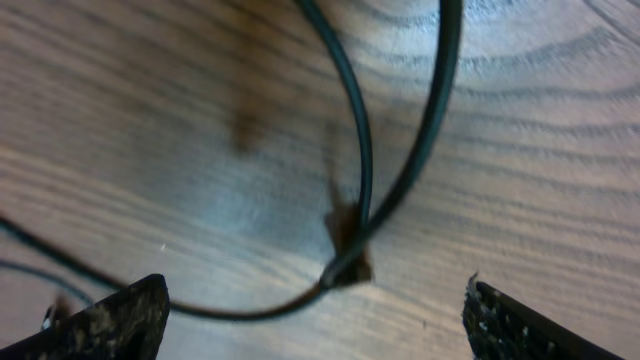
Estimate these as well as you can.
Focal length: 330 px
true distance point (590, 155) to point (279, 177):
11.2 cm
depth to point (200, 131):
11.5 cm
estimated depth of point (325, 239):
13.7 cm
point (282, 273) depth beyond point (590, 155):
3.4 cm
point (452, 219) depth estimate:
13.0 cm
